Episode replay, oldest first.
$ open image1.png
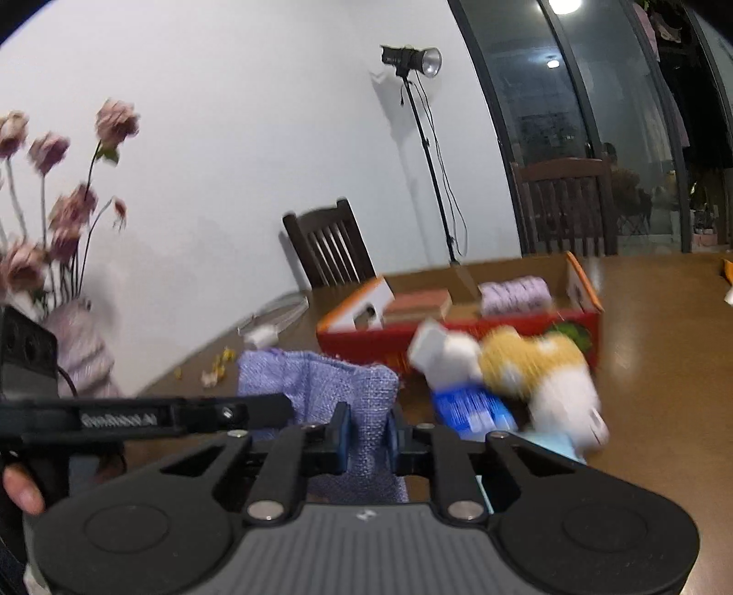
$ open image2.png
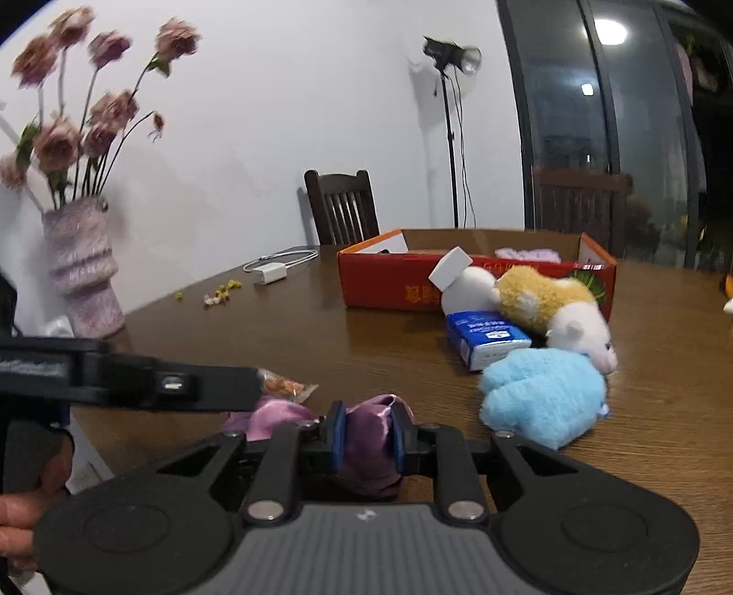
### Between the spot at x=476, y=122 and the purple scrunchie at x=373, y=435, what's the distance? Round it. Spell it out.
Eighty-two inches.

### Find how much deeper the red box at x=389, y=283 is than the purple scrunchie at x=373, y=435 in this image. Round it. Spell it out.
Eleven inches.

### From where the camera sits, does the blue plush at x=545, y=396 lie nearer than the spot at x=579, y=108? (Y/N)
Y.

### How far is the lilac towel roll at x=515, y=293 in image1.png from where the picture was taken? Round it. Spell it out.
Eighteen inches.

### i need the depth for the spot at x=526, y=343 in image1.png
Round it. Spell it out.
Eleven inches.

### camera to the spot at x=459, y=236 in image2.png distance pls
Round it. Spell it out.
Twenty-two inches.

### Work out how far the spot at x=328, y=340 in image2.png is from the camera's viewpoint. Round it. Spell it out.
Fourteen inches.

